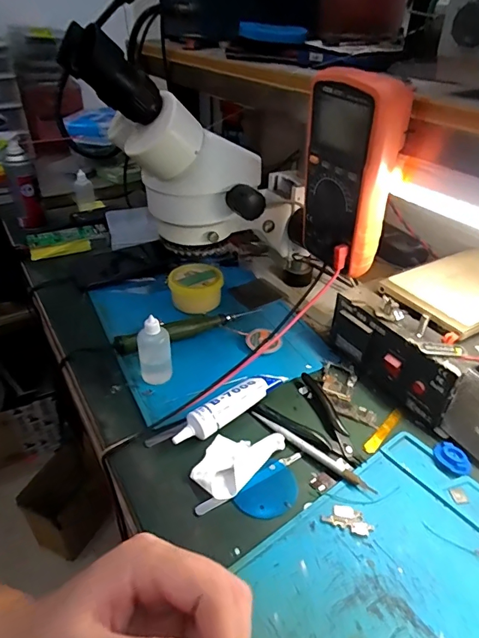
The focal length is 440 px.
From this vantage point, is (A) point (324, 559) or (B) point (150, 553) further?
(A) point (324, 559)

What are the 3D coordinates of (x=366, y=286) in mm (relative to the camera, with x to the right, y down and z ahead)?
(151, -39, 519)

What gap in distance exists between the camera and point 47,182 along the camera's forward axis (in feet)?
3.397

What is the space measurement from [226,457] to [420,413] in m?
0.211

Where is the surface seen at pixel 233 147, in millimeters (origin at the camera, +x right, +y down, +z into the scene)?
(-6, -173, 442)

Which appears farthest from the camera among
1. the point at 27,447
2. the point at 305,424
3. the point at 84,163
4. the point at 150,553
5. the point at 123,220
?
the point at 27,447

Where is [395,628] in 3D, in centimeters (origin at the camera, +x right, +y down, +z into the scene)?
(11.0, 21.8, 30.8)

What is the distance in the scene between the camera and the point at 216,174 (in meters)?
0.450

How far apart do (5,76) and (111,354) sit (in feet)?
2.879

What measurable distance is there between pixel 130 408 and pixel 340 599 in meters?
0.272

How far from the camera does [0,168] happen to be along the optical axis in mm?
868

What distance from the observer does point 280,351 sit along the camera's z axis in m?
0.547

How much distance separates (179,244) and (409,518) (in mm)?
360

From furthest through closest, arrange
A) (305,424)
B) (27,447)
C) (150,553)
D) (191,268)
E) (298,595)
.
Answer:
(27,447)
(191,268)
(305,424)
(298,595)
(150,553)

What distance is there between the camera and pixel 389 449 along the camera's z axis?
43.1cm

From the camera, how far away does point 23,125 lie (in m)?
1.080

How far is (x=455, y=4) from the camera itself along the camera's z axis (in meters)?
0.324

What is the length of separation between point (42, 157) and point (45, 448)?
2.737ft

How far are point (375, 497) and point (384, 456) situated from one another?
4.8cm

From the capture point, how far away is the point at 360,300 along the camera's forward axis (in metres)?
0.502

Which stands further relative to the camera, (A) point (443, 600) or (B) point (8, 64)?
(B) point (8, 64)

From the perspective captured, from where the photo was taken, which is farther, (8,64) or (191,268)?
(8,64)

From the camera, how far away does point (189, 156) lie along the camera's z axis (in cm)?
42.3
